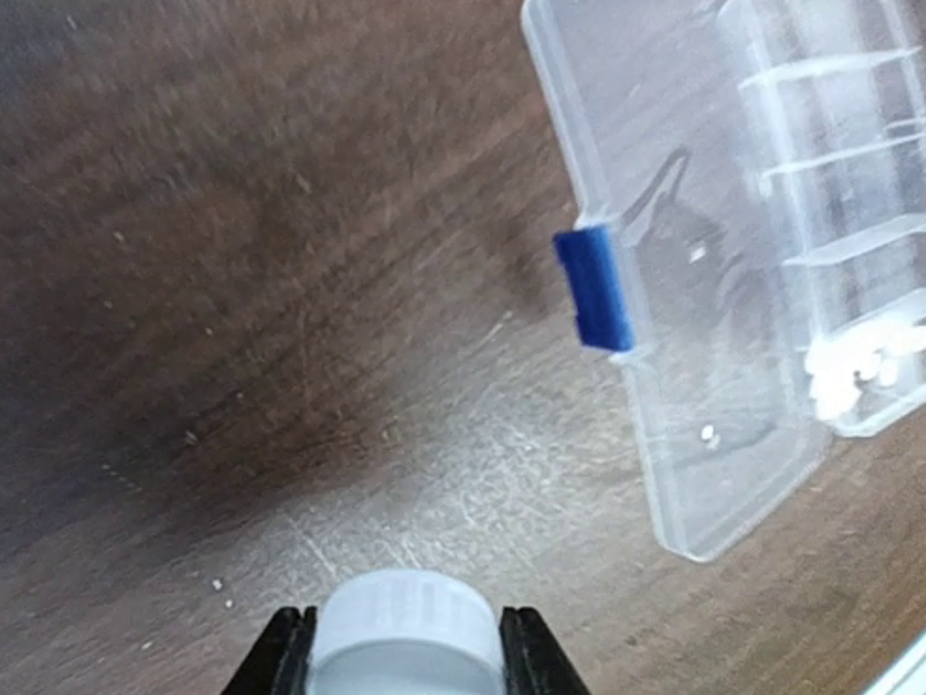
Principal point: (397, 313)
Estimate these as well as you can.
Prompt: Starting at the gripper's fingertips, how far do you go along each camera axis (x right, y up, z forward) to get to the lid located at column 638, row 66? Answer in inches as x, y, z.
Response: (2.3, 4.5, 1.9)

